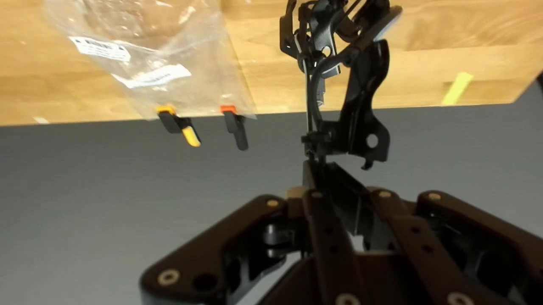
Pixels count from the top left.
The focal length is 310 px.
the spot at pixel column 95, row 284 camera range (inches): 32.3
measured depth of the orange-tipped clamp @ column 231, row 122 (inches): 24.9
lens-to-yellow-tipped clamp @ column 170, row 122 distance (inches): 25.7
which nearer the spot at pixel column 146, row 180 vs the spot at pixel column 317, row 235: spot at pixel column 317, row 235
